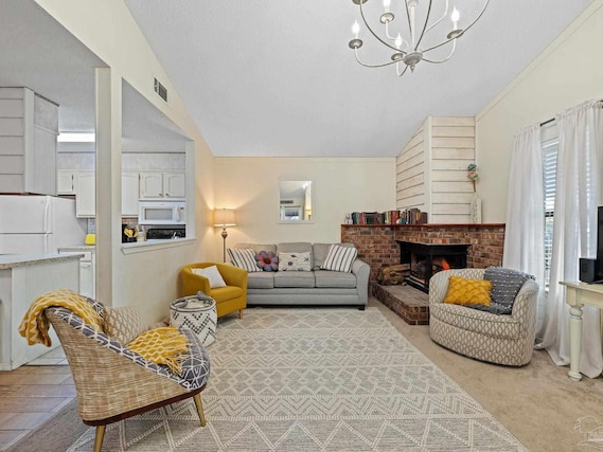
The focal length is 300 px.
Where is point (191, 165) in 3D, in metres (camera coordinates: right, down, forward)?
(-1.72, -0.94, 4.56)

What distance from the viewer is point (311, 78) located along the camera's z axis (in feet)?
12.0

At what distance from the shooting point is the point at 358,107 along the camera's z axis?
418 cm

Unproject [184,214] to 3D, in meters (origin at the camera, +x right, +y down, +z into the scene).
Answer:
(-1.94, -0.19, 4.88)

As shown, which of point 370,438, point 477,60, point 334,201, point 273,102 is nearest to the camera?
point 370,438

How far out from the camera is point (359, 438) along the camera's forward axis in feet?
5.83

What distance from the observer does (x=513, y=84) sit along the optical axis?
3.61 meters

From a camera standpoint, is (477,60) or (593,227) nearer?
(593,227)

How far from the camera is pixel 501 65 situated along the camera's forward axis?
3.41 metres

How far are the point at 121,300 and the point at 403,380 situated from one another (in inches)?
103

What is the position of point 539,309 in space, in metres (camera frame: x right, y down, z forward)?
(2.52, 0.89, 3.22)

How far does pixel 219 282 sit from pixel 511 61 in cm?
435

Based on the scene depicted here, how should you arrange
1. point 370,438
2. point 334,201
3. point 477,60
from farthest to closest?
point 334,201 → point 477,60 → point 370,438

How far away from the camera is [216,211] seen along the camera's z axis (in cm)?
531

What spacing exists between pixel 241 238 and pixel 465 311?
392 cm

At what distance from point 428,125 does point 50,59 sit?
4.36 metres

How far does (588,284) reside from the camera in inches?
97.1

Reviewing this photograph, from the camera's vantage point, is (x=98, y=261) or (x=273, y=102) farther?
(x=273, y=102)

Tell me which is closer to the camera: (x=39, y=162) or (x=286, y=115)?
(x=39, y=162)

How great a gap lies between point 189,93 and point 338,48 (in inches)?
79.1

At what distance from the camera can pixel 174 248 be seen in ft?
12.9

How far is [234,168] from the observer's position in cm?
562

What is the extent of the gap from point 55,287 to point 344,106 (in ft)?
13.2
